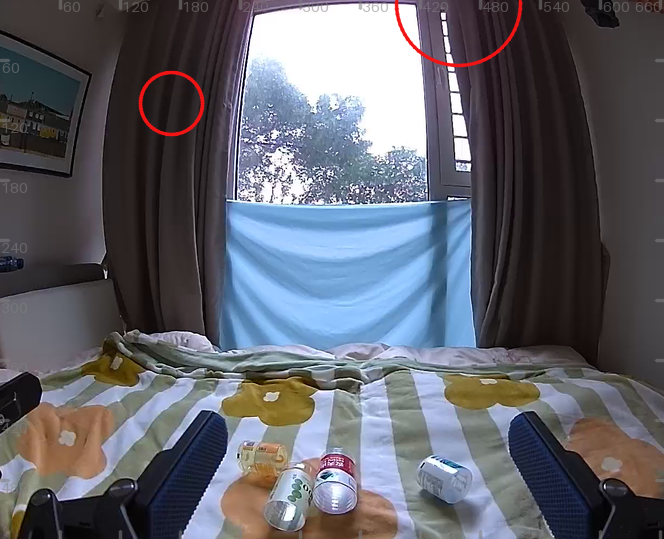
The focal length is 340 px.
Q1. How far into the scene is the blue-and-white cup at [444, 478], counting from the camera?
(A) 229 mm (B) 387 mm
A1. B

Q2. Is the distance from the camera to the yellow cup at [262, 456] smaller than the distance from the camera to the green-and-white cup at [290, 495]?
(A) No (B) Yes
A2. A

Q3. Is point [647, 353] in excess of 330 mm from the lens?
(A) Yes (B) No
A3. A

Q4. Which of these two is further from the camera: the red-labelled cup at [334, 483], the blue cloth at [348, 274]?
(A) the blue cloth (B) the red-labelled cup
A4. A

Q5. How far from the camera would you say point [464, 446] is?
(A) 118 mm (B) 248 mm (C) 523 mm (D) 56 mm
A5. C

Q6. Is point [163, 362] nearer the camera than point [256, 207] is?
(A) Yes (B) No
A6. A

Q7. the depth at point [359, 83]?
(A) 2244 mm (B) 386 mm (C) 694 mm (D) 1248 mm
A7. D

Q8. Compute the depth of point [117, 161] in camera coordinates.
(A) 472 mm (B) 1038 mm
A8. B

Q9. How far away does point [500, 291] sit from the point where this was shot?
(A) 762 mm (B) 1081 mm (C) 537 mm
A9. B

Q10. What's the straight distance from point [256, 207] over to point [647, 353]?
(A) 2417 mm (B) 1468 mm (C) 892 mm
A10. B

